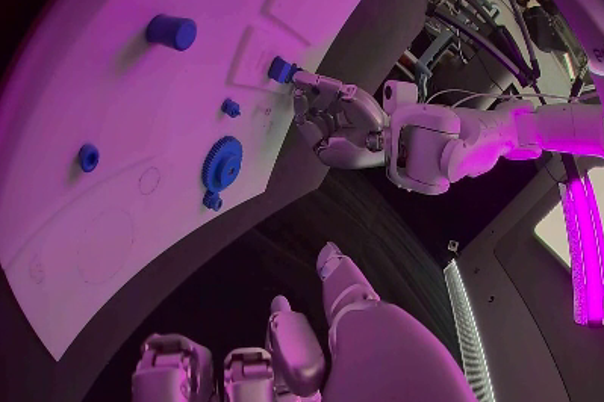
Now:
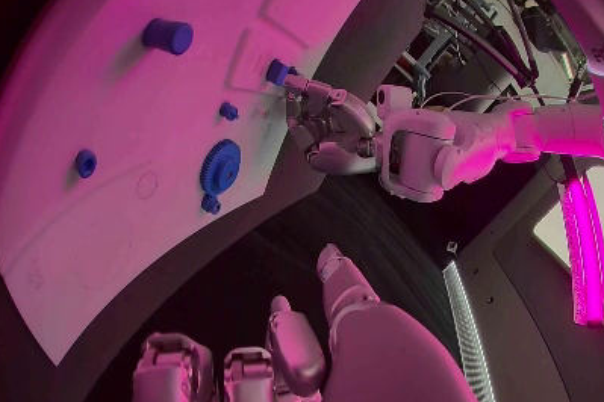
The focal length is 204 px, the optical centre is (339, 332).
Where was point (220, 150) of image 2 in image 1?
[222, 146]
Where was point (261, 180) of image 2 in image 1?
[262, 177]
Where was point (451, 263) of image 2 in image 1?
[452, 262]
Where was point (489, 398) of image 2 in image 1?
[489, 396]
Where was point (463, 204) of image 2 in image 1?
[465, 203]
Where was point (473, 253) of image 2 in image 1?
[473, 252]
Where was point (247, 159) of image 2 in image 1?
[249, 156]
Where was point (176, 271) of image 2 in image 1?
[177, 267]
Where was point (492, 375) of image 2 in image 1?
[492, 374]
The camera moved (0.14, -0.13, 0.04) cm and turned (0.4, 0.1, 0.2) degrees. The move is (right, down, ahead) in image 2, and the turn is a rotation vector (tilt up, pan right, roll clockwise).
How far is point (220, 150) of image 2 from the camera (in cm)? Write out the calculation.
In image 1: (222, 146)
Lens distortion: too large to triangulate
Depth by eye ≈ 16.9 cm
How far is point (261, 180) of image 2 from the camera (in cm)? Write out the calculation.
In image 1: (262, 177)
Lens distortion: too large to triangulate
Depth by eye ≈ 31.5 cm
